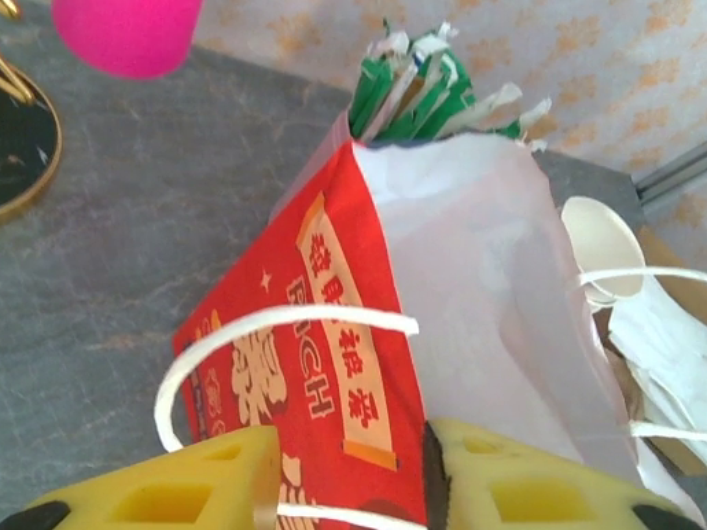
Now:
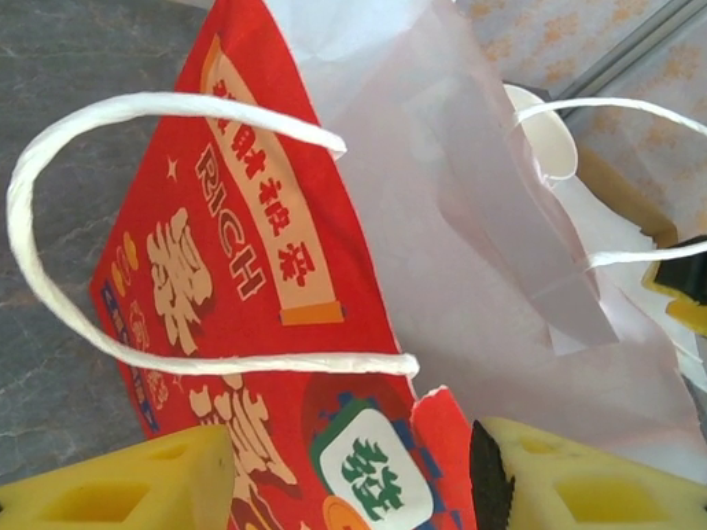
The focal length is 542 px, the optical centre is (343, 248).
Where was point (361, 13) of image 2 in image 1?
[449, 166]
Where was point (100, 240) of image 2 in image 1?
[187, 296]
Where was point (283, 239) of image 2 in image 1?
[354, 383]
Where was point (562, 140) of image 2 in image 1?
[631, 253]
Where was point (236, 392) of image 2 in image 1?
[294, 488]
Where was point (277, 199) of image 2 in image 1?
[354, 349]
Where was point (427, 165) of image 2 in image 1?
[492, 292]
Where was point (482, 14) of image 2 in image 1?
[570, 101]
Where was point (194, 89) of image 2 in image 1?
[295, 227]
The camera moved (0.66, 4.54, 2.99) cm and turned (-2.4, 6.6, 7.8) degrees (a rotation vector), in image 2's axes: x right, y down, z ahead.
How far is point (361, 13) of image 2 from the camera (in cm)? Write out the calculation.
Same point in image 1: (449, 166)
Lens distortion: small
With the camera's turn undone = (449, 166) rotated by (2.4, -6.6, -7.8) degrees = (373, 135)
Shift in y = 135 - 13 = 122 px
Pixels from centre = 135 - 248 = -113 px
Depth = (focal length · move down - pixels from centre · move ahead) / shift = (542 · 4.54 - (-113) · 2.99) / 122 = (2460.68 - (-337.87)) / 122 = 2798.55 / 122 = 22.9 cm
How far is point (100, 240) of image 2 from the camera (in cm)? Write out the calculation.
Same point in image 1: (187, 296)
Lens distortion: small
With the camera's turn undone = (187, 296) rotated by (2.4, -6.6, -7.8) degrees = (125, 301)
Shift in y = 301 - 240 = 61 px
Pixels from centre = 301 - 248 = 53 px
Depth = (focal length · move down - pixels from centre · move ahead) / shift = (542 · 4.54 - 53 · 2.99) / 61 = (2460.68 - 158.47) / 61 = 2302.21 / 61 = 37.7 cm
